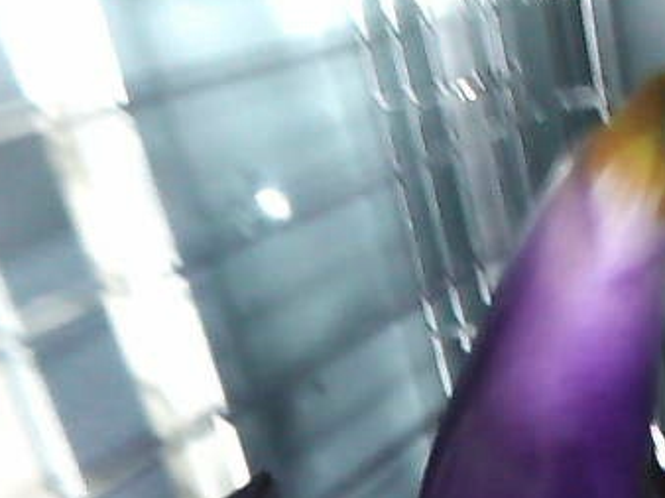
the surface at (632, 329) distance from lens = 11.1 centimeters.
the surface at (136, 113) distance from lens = 20.1 centimeters.
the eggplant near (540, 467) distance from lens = 10.5 centimeters.
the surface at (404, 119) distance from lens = 25.0 centimeters.
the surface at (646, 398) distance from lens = 11.2 centimeters.
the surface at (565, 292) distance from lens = 11.3 centimeters.
